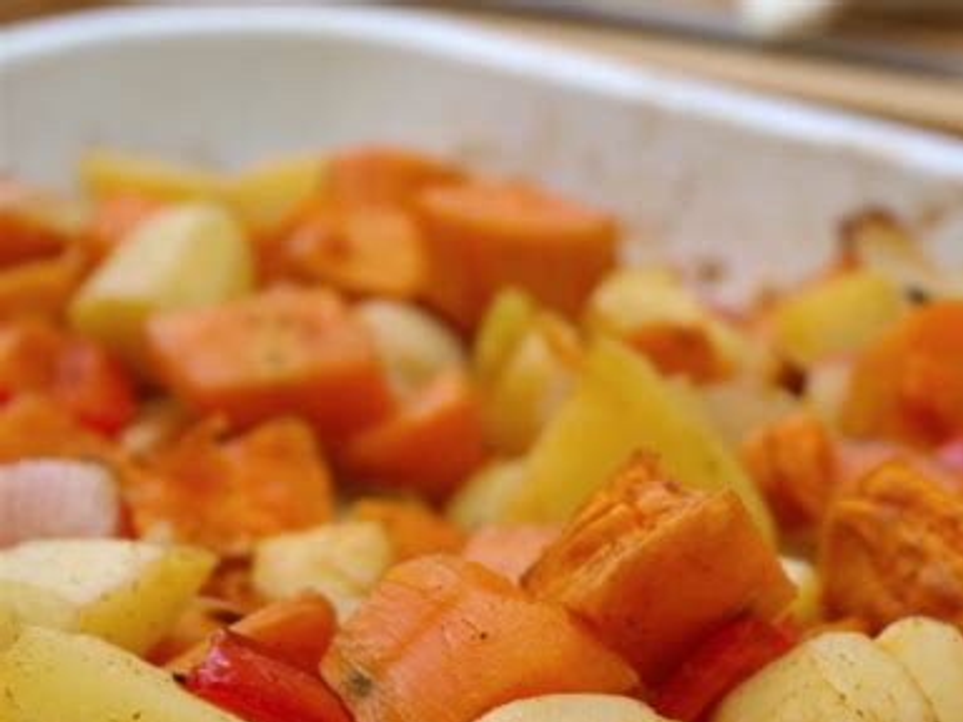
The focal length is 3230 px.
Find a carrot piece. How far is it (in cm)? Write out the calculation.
Pixel: (455, 655)
Edge pixels: (322, 668), (613, 653)
Size in the image = sqrt((613 - 322)^2 + (668 - 653)^2) = 291 px
Physical size ≈ 3.9 cm
Depth = focal length * physical size / size in the image = 3230 * 3.9 / 291 = 43.3 cm
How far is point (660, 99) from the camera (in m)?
0.69
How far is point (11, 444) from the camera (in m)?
0.55
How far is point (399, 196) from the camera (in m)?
0.69
